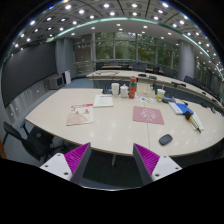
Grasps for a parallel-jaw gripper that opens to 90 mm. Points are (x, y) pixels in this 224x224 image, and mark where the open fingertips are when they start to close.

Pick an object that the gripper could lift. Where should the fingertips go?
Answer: [[162, 135], [168, 144]]

